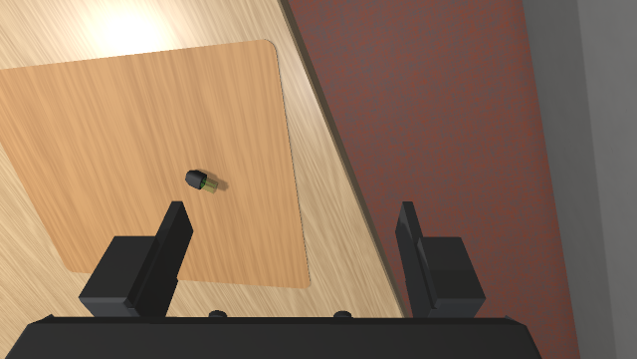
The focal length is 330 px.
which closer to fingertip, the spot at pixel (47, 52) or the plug the plug
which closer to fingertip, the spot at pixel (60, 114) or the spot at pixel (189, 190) the spot at pixel (189, 190)
